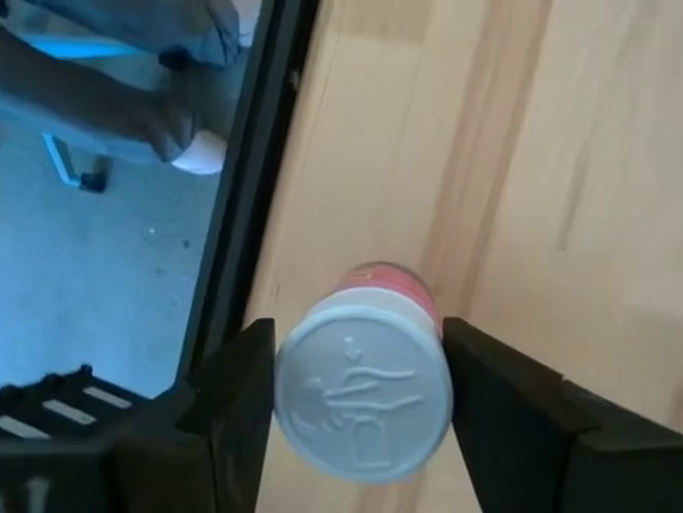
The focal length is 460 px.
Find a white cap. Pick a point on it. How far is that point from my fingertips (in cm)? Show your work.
Where the fingertips would meet: pixel (362, 333), depth ≈ 10.9 cm
White cap: pixel (363, 372), depth ≈ 8.8 cm
Forward = object depth − fingertip depth = 8.8 − 10.9 = -2.1 cm
Right of the fingertips ≈ -0.2 cm
Down from the fingertips ≈ 0.4 cm
Straight-line distance = √(forward² + right² + down²) = √((-2.1)² + (-0.2)² + 0.4²) = 2.1 cm
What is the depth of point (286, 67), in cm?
21.7
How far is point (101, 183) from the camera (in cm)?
122.8
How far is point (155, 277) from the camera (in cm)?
117.9
